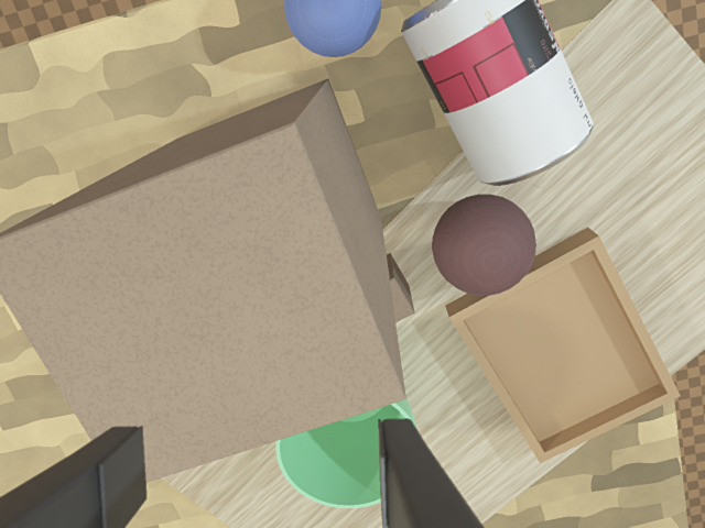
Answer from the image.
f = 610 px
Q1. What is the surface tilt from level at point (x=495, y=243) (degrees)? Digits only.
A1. 21

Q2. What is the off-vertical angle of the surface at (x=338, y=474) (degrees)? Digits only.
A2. 7

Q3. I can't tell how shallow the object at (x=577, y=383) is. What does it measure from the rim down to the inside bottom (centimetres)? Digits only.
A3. 1.4

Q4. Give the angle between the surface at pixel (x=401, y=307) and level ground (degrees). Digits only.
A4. 1

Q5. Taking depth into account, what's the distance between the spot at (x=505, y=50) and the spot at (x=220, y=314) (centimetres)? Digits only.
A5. 21.7

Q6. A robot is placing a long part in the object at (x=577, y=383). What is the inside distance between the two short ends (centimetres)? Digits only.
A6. 13.2

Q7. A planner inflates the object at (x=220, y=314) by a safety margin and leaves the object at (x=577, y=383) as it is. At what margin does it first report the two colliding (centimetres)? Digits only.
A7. 8.3

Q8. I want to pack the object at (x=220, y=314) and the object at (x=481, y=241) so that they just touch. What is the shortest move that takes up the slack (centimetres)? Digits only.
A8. 3.3

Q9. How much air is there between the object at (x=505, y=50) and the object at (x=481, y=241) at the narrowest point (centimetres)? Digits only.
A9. 0.9

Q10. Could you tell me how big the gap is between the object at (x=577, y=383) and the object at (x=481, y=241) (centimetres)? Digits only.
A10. 0.9

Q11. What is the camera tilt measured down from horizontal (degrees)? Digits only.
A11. 70

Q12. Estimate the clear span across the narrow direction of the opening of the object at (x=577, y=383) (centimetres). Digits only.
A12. 10.0

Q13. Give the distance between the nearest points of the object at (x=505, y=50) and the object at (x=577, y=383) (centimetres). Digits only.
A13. 7.4

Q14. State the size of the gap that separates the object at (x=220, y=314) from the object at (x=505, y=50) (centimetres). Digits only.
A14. 5.2

